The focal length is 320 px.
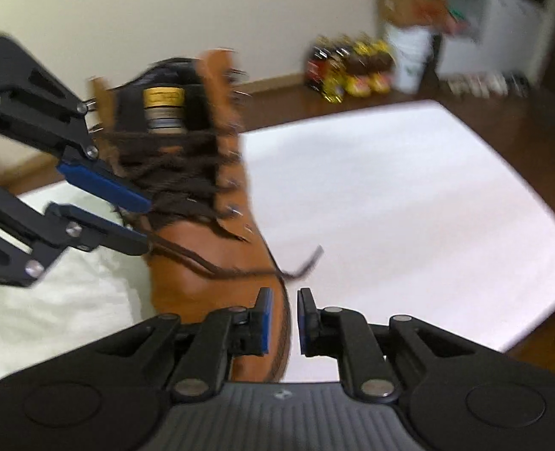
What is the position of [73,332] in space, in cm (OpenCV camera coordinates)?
(-19.2, 10.1, 23.9)

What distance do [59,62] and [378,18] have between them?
1.858 metres

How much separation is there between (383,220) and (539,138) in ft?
7.808

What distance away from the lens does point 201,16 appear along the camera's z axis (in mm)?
1303

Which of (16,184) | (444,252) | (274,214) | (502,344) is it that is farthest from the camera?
(16,184)

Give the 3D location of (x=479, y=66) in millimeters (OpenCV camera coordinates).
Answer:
(1543, -1226, 1835)

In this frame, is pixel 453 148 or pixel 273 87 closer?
pixel 453 148

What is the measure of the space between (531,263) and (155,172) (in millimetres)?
368

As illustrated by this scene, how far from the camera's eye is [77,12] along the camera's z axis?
99.8 cm

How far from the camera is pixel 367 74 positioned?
1602mm

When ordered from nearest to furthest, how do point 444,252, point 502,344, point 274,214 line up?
1. point 502,344
2. point 444,252
3. point 274,214

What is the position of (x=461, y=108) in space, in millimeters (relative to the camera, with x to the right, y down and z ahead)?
(1262, -803, 1798)

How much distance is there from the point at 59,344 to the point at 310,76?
1.823m

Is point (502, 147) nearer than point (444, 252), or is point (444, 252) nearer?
point (444, 252)

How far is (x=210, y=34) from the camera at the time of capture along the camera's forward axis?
139.9 cm

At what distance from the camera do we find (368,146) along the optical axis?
1.276ft

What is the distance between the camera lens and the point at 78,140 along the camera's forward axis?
0.122 metres

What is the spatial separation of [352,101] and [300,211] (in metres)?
1.631

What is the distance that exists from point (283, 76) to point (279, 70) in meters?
0.052

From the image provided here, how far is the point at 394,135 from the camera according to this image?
0.396 meters

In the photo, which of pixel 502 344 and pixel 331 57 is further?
pixel 331 57

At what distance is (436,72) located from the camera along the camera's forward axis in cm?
176.8

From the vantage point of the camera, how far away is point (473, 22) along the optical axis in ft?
4.885
